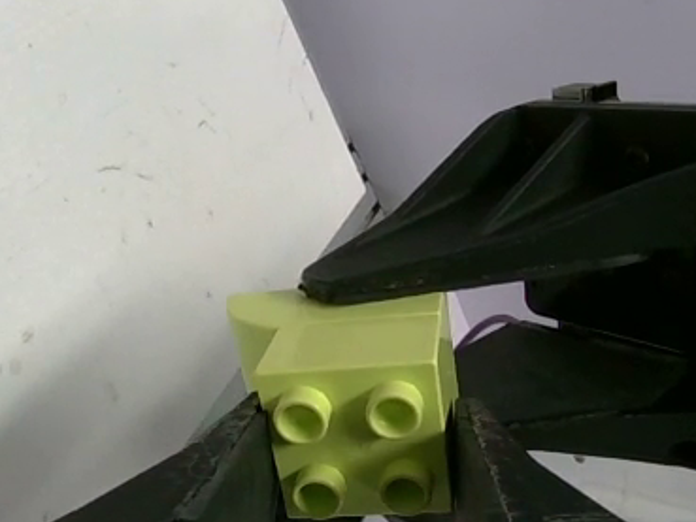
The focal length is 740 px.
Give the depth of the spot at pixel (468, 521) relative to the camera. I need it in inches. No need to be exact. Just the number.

4

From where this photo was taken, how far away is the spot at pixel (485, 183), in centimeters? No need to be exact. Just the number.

19

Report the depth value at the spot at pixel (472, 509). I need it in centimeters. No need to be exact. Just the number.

11

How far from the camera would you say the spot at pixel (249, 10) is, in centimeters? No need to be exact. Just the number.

53

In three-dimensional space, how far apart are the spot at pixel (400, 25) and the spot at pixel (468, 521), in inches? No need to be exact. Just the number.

22

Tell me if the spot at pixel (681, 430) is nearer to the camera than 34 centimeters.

yes

